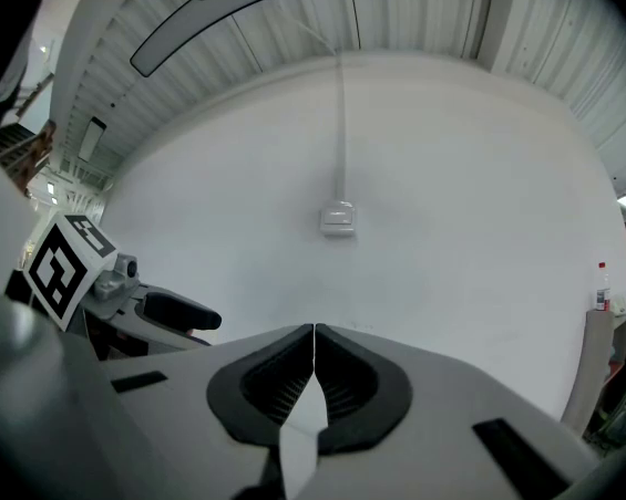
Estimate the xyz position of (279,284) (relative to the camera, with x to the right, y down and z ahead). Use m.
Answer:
(-0.090, 0.094, 0.443)

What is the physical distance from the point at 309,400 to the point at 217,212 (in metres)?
0.66

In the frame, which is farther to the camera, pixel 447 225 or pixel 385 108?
pixel 385 108

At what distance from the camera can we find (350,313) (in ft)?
1.25

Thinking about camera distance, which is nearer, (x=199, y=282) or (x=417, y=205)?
(x=417, y=205)

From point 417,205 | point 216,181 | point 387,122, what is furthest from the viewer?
point 216,181

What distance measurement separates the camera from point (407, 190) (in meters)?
0.40

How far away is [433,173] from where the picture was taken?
0.39 m

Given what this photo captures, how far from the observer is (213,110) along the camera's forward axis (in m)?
0.80

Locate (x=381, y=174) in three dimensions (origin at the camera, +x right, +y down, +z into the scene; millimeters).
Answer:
(195, -216, 430)

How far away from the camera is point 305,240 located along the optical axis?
0.45m

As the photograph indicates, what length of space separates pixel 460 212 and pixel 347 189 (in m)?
0.32

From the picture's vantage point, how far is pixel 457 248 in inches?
13.48

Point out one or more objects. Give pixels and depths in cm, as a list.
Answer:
- switch box (338, 220): 38.8 cm

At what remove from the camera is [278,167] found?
527 mm

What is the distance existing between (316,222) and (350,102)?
20.88 inches

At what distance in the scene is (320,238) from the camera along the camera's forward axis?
439 mm

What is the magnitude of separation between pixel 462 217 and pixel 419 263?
0.18 meters
